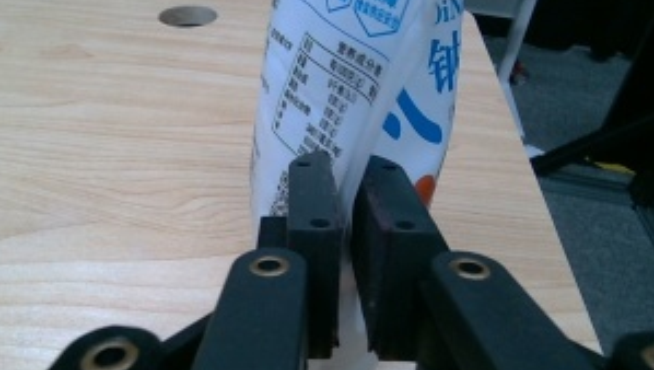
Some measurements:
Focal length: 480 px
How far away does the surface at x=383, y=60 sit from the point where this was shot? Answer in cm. 9.3
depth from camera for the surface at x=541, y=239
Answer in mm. 228
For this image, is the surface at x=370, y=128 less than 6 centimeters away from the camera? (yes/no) No
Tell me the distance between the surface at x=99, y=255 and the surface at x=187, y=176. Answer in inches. 2.4
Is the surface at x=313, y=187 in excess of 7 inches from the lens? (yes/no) No
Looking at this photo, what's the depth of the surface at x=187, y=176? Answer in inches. 9.6
